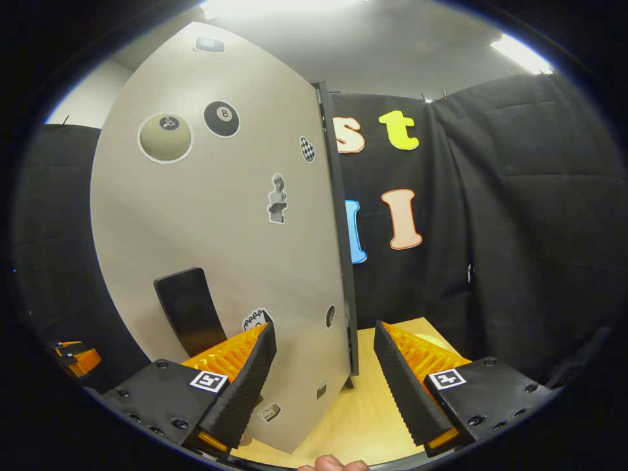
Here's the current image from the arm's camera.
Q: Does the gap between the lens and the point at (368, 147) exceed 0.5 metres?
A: Yes
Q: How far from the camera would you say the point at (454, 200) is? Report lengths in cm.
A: 85.7
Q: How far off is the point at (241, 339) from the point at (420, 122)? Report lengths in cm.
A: 128.8
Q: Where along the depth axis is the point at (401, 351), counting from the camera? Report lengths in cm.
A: 9.5
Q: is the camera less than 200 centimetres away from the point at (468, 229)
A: Yes
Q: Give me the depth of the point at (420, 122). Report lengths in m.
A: 0.893
